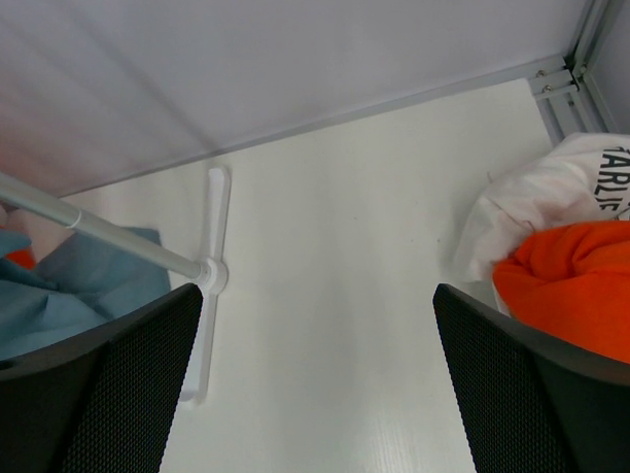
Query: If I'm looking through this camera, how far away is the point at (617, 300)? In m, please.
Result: 0.311
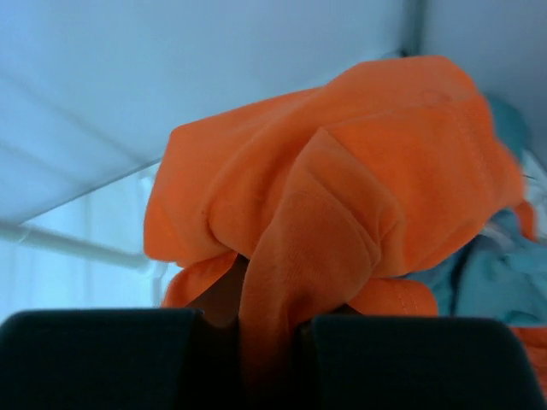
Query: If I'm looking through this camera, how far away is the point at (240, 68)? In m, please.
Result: 0.588
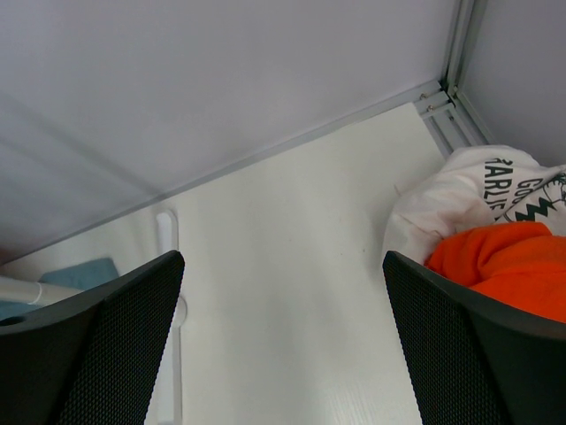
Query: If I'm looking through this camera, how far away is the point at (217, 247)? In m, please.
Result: 0.618
